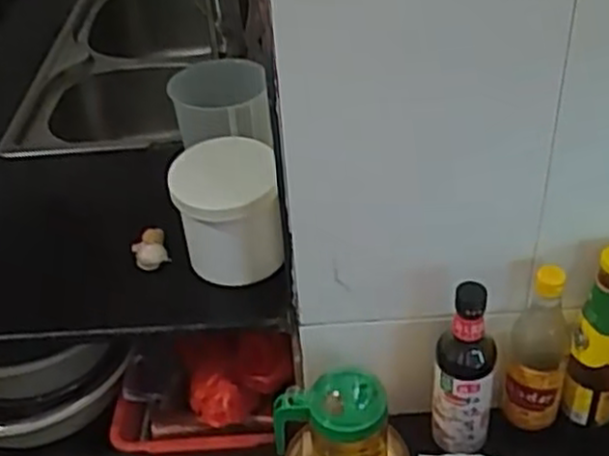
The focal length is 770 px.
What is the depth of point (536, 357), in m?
0.830
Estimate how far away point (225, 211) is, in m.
0.859
